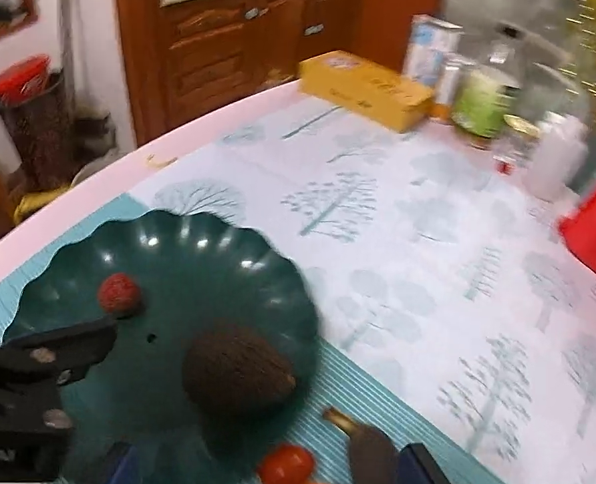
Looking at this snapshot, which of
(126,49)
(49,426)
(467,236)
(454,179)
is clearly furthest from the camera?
(126,49)

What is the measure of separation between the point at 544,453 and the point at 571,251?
28.2 centimetres

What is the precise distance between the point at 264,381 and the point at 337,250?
17.2 centimetres

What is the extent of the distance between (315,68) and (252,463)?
1.759 feet

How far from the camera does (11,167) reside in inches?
49.21

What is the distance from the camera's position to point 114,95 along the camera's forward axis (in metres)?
1.233

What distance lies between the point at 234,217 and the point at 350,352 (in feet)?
0.562

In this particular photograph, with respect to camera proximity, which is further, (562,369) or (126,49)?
(126,49)

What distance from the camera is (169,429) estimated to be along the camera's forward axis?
239mm

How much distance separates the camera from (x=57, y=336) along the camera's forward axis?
111 mm

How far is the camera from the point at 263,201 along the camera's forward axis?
41.0 centimetres

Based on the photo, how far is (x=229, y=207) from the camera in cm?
40.0

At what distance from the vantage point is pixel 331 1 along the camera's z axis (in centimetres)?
172.6

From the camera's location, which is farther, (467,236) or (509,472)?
(467,236)

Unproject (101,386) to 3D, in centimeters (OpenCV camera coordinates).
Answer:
(-14.0, 9.8, 25.2)

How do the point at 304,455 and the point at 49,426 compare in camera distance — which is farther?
the point at 304,455

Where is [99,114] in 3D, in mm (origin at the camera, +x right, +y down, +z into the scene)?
(-680, -491, 1295)

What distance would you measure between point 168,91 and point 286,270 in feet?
3.674

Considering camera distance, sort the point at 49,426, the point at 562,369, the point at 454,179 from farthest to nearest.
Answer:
1. the point at 454,179
2. the point at 562,369
3. the point at 49,426

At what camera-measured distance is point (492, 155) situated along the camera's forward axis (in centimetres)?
56.0

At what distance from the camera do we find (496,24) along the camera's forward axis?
52.8cm

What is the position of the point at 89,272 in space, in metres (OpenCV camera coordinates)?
(-0.174, 0.019, 0.312)

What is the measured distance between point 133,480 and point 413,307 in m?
0.292
